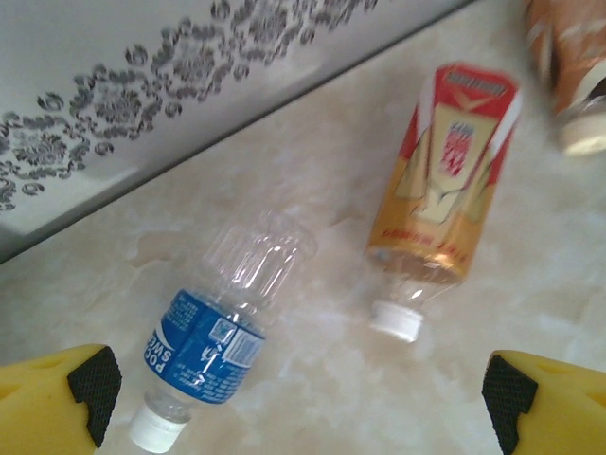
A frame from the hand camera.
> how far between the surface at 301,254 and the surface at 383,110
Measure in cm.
14.2 cm
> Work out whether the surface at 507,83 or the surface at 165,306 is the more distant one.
the surface at 165,306
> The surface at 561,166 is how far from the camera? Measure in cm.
28.5 cm
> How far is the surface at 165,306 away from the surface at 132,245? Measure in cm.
5.9 cm
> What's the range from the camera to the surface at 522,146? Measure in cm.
29.3 cm
